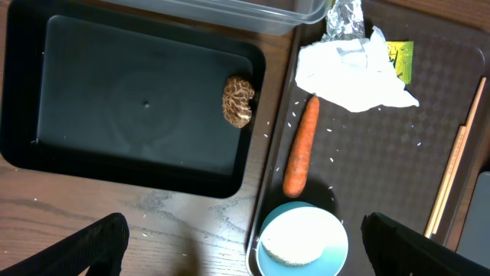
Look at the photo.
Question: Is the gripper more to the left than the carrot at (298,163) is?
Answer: Yes

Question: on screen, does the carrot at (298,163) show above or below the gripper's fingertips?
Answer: Above

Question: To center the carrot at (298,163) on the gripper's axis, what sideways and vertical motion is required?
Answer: Right: 6.7 cm, down: 9.7 cm

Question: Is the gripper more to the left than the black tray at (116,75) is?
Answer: No

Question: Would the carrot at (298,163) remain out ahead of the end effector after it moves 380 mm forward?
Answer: No

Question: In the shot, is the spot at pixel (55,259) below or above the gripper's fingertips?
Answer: Below

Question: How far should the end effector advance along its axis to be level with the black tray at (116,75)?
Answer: Approx. 23.6 cm

